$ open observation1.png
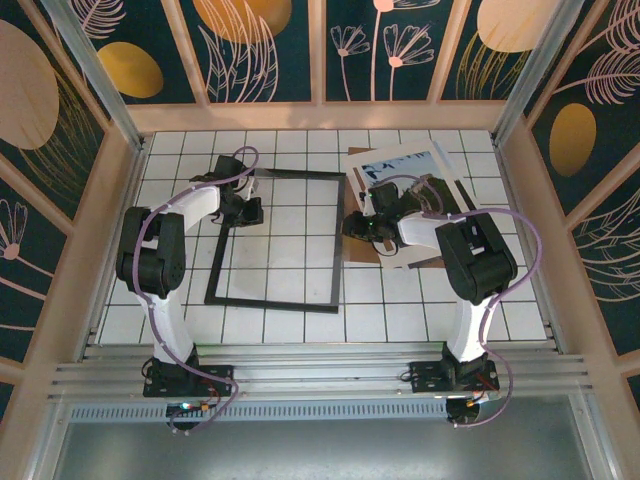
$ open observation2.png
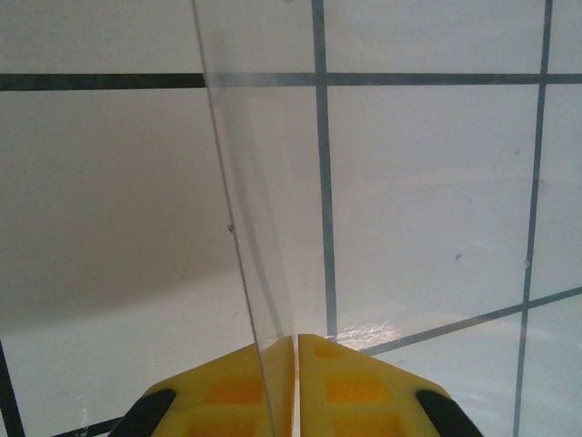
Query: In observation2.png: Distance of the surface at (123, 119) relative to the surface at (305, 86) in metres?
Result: ~0.054 meters
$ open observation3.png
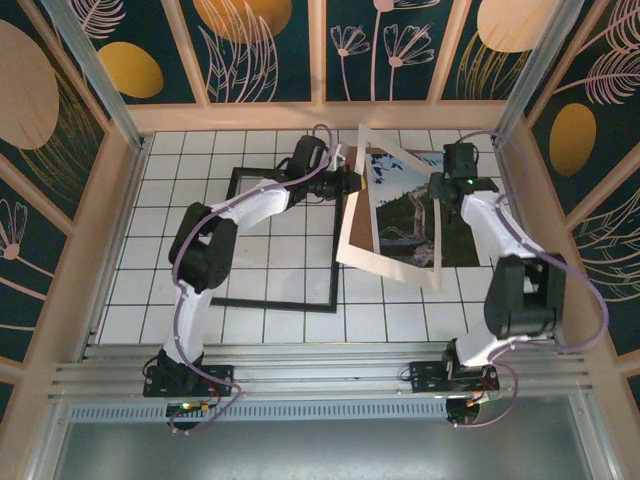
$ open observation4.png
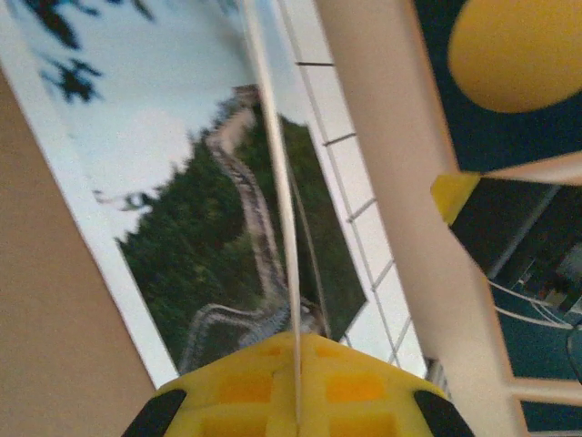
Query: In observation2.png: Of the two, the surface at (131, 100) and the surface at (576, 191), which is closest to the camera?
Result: The surface at (131, 100)
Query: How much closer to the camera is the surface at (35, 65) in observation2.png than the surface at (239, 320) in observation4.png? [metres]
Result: 0.188 meters
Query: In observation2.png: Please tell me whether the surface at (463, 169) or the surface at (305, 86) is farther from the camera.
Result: The surface at (463, 169)
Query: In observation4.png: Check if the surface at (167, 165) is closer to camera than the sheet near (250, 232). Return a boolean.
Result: True
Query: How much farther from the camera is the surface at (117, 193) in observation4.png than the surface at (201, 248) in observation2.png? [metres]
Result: 0.106 meters
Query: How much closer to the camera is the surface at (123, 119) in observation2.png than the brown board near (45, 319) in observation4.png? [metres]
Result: 0.078 meters
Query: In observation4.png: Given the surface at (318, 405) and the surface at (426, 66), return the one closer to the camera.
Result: The surface at (318, 405)
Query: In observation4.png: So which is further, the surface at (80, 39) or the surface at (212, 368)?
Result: The surface at (80, 39)
